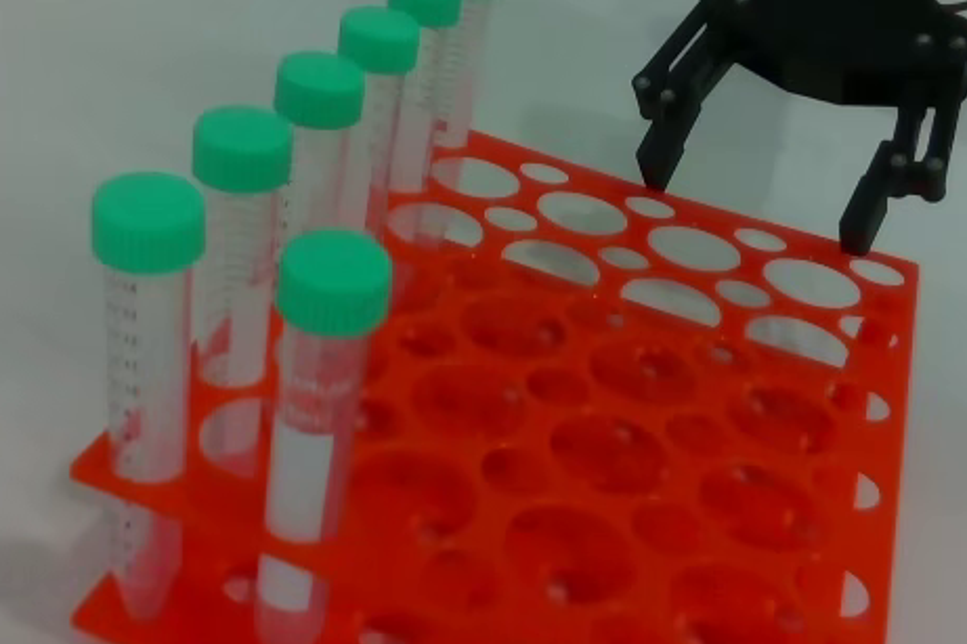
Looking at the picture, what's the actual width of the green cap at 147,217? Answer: 20 mm
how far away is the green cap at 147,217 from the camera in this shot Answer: 232 mm
